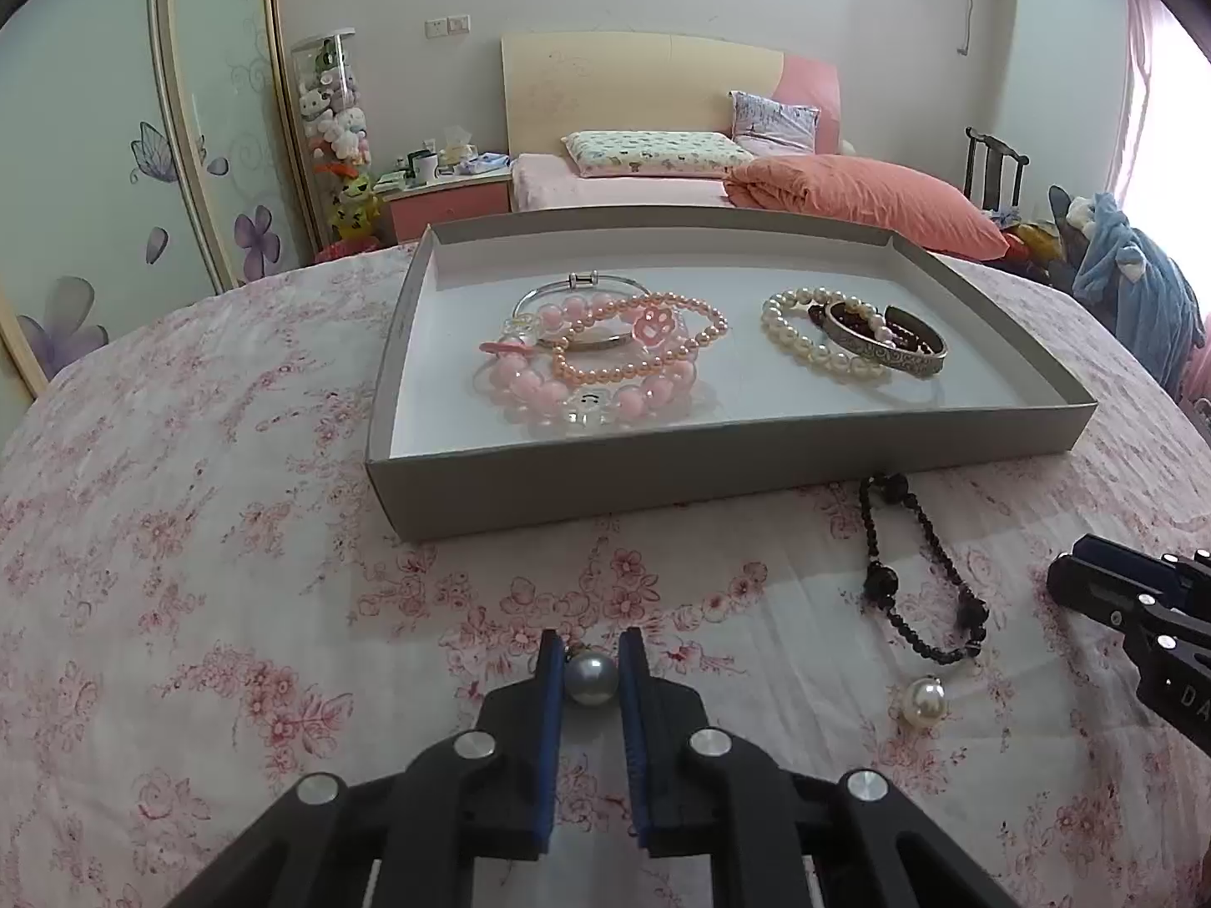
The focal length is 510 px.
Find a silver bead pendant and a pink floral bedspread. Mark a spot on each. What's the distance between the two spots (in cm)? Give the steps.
Silver bead pendant: at (590, 669), depth ~ 11.9 cm
Pink floral bedspread: at (177, 612), depth ~ 13.2 cm
Difference across the image ~ 14.2 cm
Depth difference = 13.2 - 11.9 = 1.3 cm
Total distance = sqrt(difference across the image**2 + depth difference**2) = sqrt(14.2**2 + 1.3**2) = 14.3 cm
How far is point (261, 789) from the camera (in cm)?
10.0
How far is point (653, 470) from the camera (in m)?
0.142
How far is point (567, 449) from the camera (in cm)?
13.0
